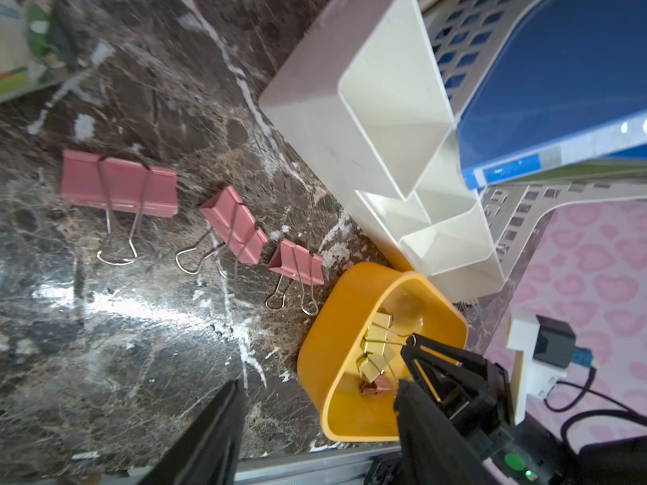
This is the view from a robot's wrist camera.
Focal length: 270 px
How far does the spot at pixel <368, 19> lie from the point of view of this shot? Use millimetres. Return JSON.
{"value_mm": 135}
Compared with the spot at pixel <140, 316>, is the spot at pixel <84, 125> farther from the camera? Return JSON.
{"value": false}
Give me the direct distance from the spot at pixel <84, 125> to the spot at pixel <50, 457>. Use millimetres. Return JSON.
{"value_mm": 196}
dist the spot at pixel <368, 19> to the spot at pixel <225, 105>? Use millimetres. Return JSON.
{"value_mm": 99}
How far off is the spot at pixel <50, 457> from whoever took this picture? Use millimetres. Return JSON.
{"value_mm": 171}
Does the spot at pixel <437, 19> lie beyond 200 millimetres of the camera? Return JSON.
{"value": true}
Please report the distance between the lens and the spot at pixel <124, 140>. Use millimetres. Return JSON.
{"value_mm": 152}
